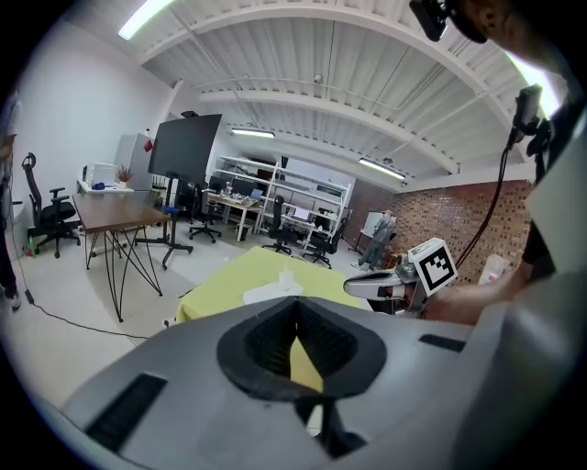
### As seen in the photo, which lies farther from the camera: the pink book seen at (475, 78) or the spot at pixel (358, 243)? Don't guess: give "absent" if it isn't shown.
absent

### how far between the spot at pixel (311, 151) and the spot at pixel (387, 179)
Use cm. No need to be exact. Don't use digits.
two hundred forty-one centimetres

